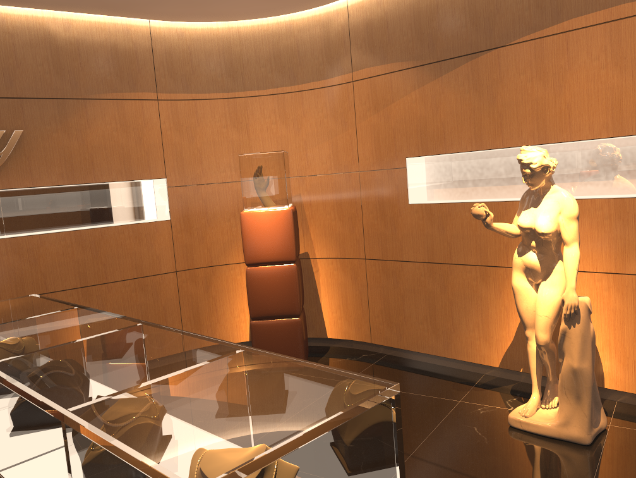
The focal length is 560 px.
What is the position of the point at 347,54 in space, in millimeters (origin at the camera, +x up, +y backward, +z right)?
(1705, -5189, 275)

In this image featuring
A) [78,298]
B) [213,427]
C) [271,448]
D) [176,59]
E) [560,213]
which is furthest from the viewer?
[176,59]

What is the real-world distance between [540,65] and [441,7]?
984 mm

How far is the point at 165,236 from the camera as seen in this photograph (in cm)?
545

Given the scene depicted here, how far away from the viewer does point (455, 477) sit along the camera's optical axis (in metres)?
3.17

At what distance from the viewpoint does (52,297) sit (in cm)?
489

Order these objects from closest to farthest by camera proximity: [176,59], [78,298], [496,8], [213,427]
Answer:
[213,427] → [496,8] → [78,298] → [176,59]

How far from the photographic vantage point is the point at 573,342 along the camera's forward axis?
3.37 meters

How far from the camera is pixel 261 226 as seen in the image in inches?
193

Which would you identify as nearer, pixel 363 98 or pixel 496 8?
pixel 496 8

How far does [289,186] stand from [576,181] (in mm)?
2406

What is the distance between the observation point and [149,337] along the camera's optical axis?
2.01 metres

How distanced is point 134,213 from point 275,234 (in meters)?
1.43

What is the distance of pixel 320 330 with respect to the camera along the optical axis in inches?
227

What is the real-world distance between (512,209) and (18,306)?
3376 mm

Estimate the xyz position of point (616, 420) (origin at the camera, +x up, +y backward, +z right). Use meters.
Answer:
(-1.20, -3.70, 1.97)

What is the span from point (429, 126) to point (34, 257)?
3537 millimetres

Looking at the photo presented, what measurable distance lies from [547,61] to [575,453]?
2.60 metres

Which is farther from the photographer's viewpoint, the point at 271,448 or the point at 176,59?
the point at 176,59

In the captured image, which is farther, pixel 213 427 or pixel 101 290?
pixel 101 290

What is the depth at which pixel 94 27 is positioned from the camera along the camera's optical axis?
499 cm

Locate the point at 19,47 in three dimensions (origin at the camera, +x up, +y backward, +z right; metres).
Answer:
(1.60, -4.66, -2.48)

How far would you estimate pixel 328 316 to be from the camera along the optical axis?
18.7 feet
